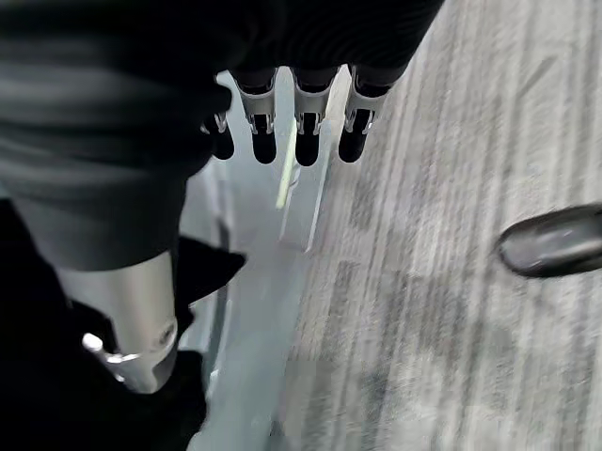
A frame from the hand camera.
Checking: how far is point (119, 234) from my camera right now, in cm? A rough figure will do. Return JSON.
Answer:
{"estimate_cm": 6}
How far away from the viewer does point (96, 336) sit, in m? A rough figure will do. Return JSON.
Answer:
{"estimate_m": 0.07}
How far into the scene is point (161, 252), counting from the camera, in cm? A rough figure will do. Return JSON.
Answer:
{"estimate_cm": 7}
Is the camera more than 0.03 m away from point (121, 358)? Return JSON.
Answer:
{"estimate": true}
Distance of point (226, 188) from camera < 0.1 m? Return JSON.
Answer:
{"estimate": false}
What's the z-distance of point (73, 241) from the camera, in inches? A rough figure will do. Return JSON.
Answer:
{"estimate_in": 2}
